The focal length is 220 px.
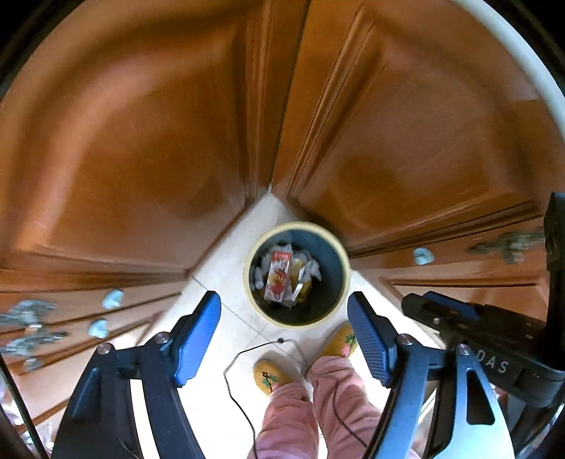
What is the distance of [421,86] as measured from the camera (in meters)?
0.119

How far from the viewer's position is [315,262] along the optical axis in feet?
1.997

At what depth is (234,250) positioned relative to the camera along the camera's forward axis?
26.17 inches

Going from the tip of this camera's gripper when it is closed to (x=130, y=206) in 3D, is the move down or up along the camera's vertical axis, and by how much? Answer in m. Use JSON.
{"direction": "up", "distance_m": 0.066}

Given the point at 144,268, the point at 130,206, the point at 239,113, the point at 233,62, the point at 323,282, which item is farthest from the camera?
the point at 323,282

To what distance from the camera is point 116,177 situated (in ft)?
0.413

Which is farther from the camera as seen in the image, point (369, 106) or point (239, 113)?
point (239, 113)

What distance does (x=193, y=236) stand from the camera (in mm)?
388

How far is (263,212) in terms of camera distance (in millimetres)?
689

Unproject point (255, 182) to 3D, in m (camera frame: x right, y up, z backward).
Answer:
(-0.059, 0.130, -0.480)

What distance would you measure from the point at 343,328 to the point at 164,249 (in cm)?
58.6

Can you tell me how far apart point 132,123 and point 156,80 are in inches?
1.30

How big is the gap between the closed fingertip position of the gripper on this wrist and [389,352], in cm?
7.5

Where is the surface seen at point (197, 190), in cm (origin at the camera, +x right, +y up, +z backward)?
(-11.4, 6.6, -27.5)

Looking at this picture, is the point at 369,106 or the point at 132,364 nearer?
the point at 132,364

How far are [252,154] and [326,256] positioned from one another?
0.327 metres

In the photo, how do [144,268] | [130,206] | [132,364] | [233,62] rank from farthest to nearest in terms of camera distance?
[144,268] > [130,206] > [233,62] > [132,364]

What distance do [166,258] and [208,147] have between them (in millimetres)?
216

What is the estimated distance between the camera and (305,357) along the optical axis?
0.649m

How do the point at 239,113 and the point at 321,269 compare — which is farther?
the point at 321,269

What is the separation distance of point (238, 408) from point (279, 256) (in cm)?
57.2

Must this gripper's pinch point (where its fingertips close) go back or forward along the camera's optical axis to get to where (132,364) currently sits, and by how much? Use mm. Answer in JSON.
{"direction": "back", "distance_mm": 70}

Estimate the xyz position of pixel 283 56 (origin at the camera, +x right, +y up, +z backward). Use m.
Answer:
(0.002, 0.188, -0.166)

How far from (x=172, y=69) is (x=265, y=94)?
5.57 inches

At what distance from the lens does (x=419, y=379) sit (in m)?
0.052

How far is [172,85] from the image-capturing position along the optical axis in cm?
10.6

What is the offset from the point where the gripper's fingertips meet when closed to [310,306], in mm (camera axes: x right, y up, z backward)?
(78, -143, -432)
